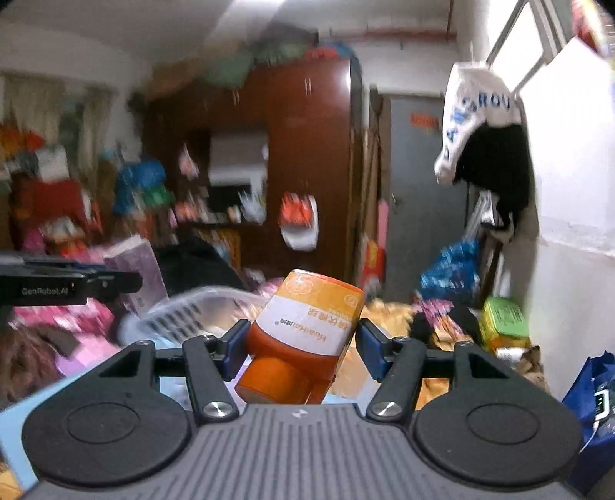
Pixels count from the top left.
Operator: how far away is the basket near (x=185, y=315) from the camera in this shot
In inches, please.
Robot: 14.3
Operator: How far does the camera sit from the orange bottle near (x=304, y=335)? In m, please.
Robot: 0.110
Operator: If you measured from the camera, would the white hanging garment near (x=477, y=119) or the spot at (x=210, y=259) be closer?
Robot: white hanging garment near (x=477, y=119)
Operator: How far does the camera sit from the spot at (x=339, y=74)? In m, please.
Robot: 2.168
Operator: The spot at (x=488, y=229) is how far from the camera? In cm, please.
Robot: 118.5
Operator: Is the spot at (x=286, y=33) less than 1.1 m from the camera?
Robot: no
